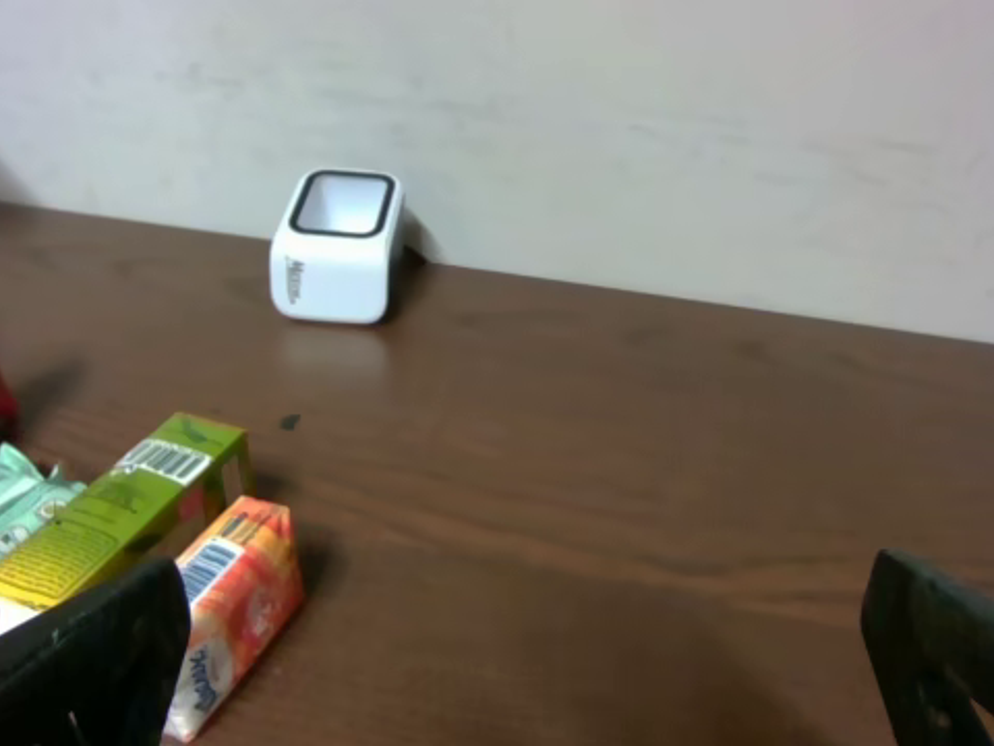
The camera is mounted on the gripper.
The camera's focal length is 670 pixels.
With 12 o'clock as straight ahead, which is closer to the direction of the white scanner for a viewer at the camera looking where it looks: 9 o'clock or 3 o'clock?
9 o'clock
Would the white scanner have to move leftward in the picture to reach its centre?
No
